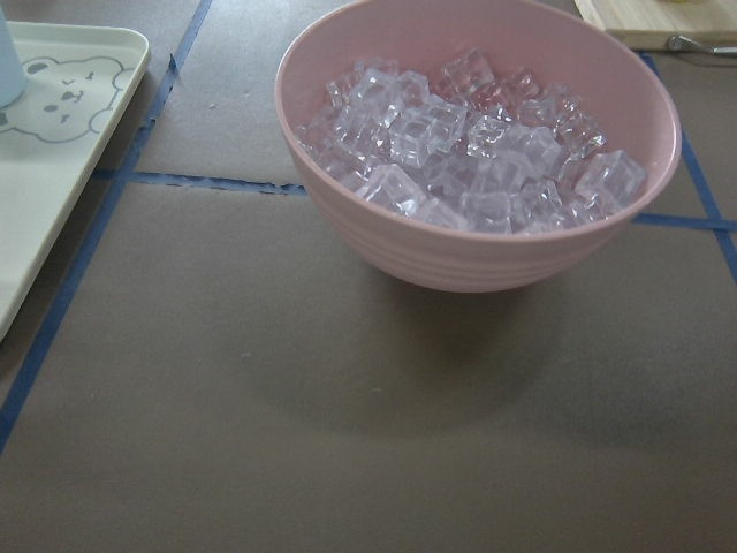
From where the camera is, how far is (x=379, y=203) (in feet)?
0.784

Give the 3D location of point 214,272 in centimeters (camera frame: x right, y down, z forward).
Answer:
(-9.0, -0.4, 31.2)

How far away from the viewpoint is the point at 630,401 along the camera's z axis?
0.277 meters

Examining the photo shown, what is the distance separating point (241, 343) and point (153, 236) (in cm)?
9.6

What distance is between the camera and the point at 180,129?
384mm

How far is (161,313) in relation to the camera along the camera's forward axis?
11.59 inches

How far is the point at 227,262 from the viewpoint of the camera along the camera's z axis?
317 millimetres

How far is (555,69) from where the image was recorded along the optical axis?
0.328 meters

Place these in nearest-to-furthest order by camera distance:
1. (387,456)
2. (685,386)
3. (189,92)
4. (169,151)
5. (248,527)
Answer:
(248,527) → (387,456) → (685,386) → (169,151) → (189,92)

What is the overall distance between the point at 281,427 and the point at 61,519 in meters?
0.101

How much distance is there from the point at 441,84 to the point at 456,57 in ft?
0.067

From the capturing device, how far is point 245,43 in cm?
45.3

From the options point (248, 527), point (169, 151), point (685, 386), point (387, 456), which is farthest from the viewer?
point (169, 151)

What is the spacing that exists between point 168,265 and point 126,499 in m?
0.131

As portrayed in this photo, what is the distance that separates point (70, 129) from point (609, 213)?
1.160 feet

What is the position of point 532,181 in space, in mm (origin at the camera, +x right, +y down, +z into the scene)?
(87, -52, 284)

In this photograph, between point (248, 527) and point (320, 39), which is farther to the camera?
point (320, 39)

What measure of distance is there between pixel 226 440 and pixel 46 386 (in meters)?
0.096

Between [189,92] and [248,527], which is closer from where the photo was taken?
[248,527]

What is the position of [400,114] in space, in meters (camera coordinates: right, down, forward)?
(0.018, -0.093, 0.303)

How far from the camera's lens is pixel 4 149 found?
361 millimetres

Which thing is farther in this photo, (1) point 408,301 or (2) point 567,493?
(1) point 408,301

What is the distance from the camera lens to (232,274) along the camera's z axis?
12.28 inches
